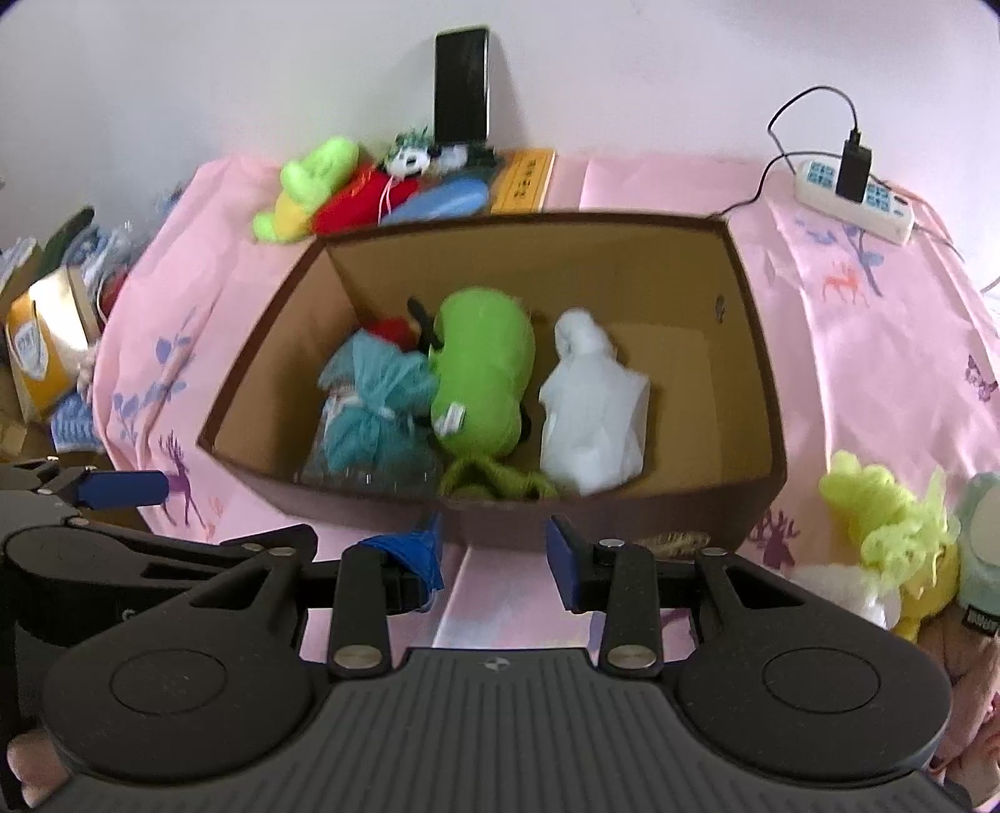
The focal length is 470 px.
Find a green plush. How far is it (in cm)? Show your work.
Pixel: (484, 359)
Edge pixels: (433, 371), (530, 373)
Size in pixels = √((530 - 433)² + (373 - 371)²) = 97 px
Physical size ≈ 6.6 cm
Distance from the camera = focal length × physical size / size in pixels = 470 × 6.6 / 97 = 32.0 cm
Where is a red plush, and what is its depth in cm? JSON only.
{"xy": [355, 204], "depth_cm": 52.3}
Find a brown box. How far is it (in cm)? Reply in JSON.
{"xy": [661, 281], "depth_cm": 33.3}
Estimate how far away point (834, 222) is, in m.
0.42
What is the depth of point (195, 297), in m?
0.54
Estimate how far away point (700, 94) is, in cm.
45.3
